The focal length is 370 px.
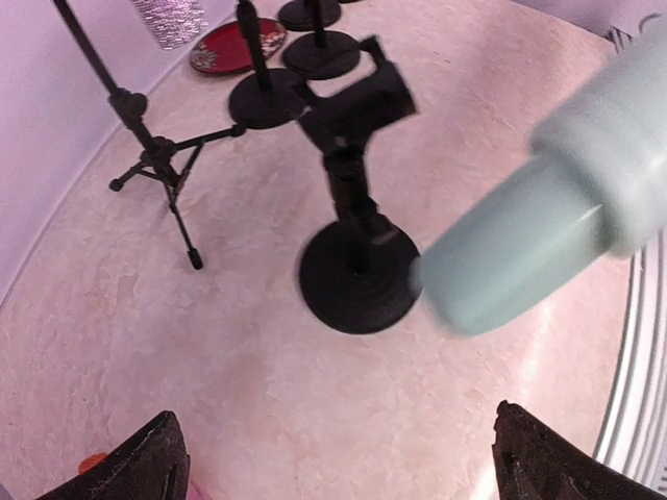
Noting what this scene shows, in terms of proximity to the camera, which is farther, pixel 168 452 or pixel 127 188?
pixel 127 188

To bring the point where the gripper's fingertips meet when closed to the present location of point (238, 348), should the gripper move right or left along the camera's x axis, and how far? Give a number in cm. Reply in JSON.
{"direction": "left", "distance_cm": 9.1}

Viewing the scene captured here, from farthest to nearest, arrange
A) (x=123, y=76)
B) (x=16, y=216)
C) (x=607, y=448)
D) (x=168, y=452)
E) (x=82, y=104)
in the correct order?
1. (x=123, y=76)
2. (x=82, y=104)
3. (x=16, y=216)
4. (x=607, y=448)
5. (x=168, y=452)

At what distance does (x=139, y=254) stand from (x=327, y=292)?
8.73 inches

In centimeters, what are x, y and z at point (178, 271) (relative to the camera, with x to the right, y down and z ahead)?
(-16.4, 2.2, 36.4)

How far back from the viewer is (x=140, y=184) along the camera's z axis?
0.419m

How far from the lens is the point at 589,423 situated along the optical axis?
264 millimetres

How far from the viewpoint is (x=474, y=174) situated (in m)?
0.385

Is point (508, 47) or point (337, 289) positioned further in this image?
point (508, 47)

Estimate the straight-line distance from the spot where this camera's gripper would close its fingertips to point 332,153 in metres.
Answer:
0.123

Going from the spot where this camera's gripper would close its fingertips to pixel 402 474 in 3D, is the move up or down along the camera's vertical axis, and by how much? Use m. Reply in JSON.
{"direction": "down", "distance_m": 0.138}

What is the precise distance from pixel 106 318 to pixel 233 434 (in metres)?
0.192

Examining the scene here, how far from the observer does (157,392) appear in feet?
1.020

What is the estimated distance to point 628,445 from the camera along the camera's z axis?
245 mm

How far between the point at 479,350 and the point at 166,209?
0.367 metres

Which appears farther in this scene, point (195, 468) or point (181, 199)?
point (181, 199)

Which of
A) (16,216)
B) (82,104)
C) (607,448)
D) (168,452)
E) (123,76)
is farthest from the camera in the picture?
(123,76)

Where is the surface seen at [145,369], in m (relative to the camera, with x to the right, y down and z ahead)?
(-0.188, 0.118, 0.321)

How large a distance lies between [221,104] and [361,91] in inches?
15.12

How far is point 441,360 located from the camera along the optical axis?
307 mm

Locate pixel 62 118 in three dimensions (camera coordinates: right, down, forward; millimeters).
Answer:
(-379, -184, 391)

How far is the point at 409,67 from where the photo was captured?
0.471 meters

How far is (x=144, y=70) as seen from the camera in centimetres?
48.8

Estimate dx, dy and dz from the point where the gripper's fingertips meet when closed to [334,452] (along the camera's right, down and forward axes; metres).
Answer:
(-0.002, 0.120, 0.187)

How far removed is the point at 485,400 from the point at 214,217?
1.079ft

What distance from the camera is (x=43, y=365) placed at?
326mm

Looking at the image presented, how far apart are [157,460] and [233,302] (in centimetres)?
27.2
